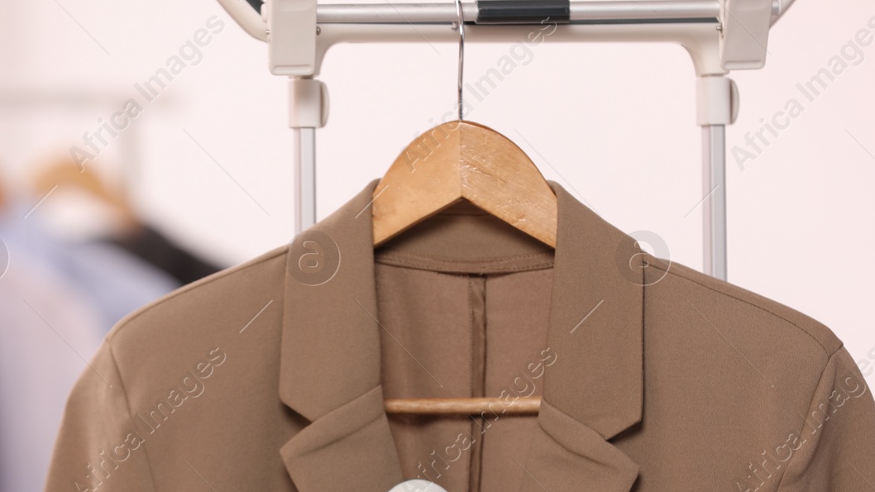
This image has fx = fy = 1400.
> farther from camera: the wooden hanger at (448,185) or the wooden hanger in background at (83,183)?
the wooden hanger in background
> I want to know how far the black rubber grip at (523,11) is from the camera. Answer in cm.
approx. 89.8cm
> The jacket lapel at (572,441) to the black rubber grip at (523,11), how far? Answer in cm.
approx. 27.9cm
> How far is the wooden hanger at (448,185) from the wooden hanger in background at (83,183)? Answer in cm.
approx. 52.0cm
